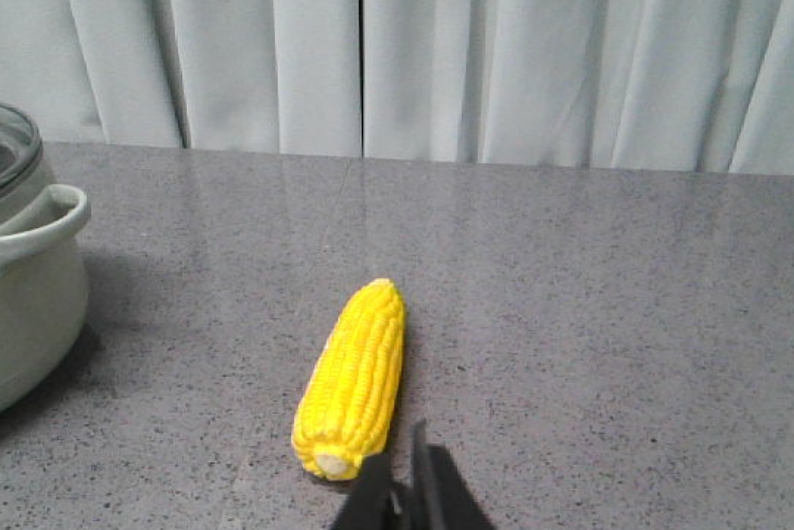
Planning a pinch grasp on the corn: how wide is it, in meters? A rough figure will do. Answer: 0.05 m.
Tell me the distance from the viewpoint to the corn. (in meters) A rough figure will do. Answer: 0.38 m.
